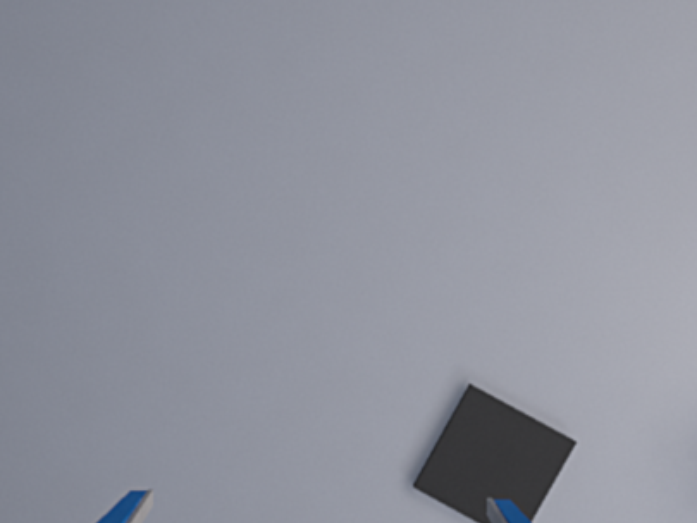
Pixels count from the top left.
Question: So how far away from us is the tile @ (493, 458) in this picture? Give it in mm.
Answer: 449 millimetres

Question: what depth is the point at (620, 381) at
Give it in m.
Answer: 0.45 metres

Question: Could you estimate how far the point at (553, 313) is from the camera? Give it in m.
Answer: 0.45 metres

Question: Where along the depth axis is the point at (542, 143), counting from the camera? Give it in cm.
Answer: 45 centimetres

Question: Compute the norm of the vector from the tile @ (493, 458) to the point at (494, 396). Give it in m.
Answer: 0.04 metres

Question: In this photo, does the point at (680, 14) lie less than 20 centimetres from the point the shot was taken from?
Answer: no

